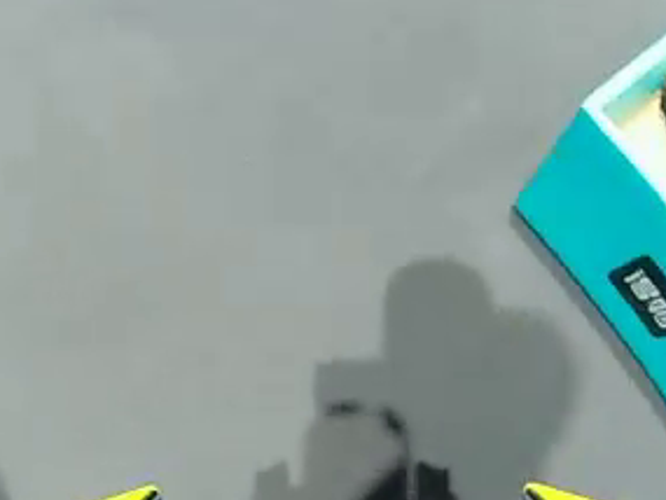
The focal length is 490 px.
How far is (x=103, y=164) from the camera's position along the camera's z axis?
0.388m

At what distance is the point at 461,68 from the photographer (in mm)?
383

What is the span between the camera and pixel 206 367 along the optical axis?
33.4 centimetres

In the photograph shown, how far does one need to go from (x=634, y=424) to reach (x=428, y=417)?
156mm

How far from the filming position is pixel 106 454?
322 millimetres

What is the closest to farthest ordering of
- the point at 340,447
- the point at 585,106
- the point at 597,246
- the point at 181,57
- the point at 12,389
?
the point at 585,106 < the point at 597,246 < the point at 340,447 < the point at 12,389 < the point at 181,57

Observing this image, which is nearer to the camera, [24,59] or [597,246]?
[597,246]

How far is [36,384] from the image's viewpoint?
1.119ft

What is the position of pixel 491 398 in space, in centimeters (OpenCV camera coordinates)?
(10.7, 9.8, 31.1)

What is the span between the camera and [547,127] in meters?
0.362

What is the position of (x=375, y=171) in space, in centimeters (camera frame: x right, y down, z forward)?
(3.1, -5.8, 36.3)

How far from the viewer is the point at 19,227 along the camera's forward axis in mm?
381

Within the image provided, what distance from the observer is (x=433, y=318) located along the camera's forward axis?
0.329 meters

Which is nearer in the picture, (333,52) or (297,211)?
(297,211)

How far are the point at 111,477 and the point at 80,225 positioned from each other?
204 millimetres

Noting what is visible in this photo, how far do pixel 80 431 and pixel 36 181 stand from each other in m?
0.227

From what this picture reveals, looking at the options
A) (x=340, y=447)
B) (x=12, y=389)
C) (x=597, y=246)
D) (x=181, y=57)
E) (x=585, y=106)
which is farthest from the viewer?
(x=181, y=57)

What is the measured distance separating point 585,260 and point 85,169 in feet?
1.303

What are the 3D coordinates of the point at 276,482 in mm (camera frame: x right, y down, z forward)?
(-39, 156, 308)

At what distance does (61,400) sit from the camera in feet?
1.101

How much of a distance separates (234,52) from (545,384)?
366 millimetres

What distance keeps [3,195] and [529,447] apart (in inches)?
19.46
